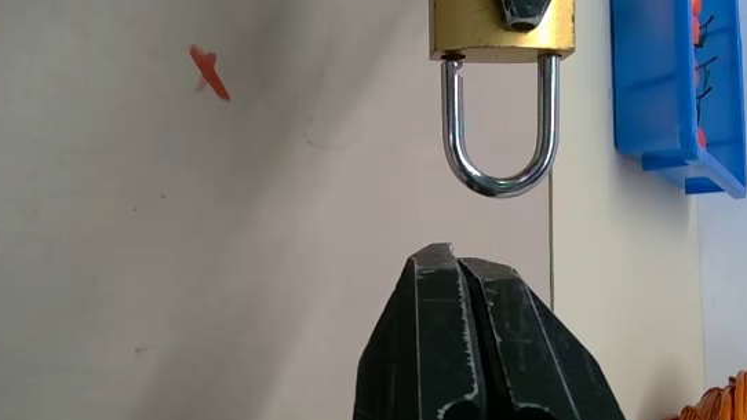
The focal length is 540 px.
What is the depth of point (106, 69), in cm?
12.8
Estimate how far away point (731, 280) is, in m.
0.57
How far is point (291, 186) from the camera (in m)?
0.17
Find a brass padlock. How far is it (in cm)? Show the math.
Position in the image: (480, 25)
Edge pixels: (430, 54), (569, 54)
Apparent size = 569 - 430 = 139 px
Real size: about 2.6 cm
Depth = focal length * real size / apparent size = 540 * 2.6 / 139 = 10.1 cm
